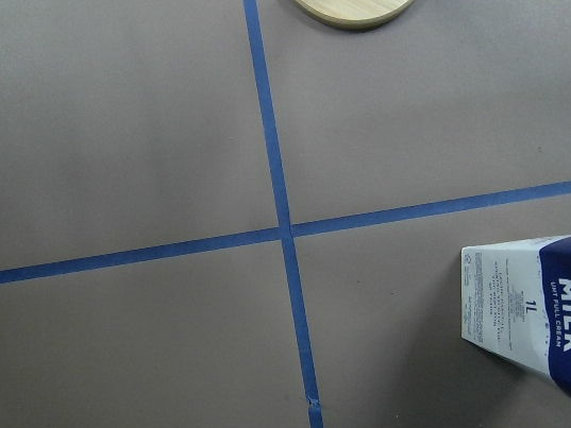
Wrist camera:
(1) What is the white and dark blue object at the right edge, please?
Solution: A carton of milk.
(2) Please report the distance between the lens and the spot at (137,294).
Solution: ~37.4 cm
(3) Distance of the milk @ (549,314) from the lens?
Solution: ~27.3 cm
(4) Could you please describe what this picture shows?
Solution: The picture shows a grey surface divided by crossing blue lines, with a milk carton at the right and part of a round, light wooden object at the top edge.
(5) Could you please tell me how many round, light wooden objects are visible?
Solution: Just one.
